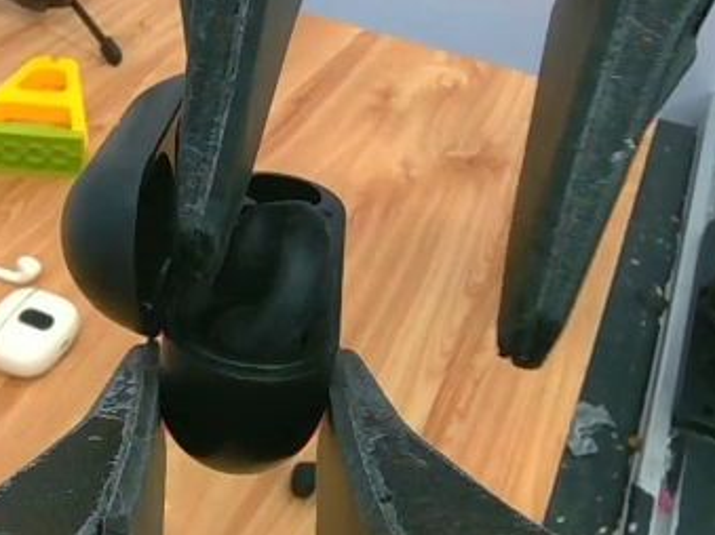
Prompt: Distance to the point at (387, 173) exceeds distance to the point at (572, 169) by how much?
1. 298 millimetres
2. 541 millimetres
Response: 2

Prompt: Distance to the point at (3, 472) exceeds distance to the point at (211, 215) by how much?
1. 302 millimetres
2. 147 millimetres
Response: 1

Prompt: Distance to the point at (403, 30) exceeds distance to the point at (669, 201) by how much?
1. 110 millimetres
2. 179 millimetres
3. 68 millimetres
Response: 2

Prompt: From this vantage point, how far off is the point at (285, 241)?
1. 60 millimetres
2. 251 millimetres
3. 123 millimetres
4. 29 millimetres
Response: 3

